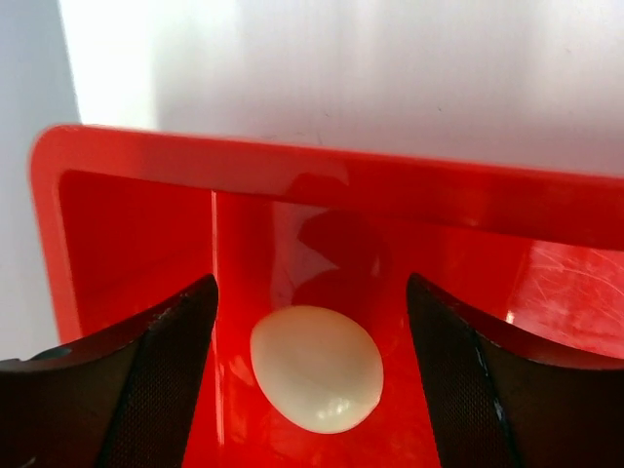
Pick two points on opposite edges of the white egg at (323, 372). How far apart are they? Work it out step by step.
Physical size ≈ 5.7 cm
Endpoints: (267, 316), (367, 416)
Size in pixels = √((367 - 267)² + (416 - 316)²) = 141 px
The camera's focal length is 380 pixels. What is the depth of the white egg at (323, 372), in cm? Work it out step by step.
Depth = focal length × physical size / size in pixels = 380 × 5.7 / 141 = 15.4 cm
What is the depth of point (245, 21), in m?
0.164
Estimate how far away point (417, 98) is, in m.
0.148
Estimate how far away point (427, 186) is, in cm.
8.2
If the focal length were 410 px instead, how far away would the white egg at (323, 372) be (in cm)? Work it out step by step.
Depth = focal length × physical size / size in pixels = 410 × 5.7 / 141 = 16.6 cm
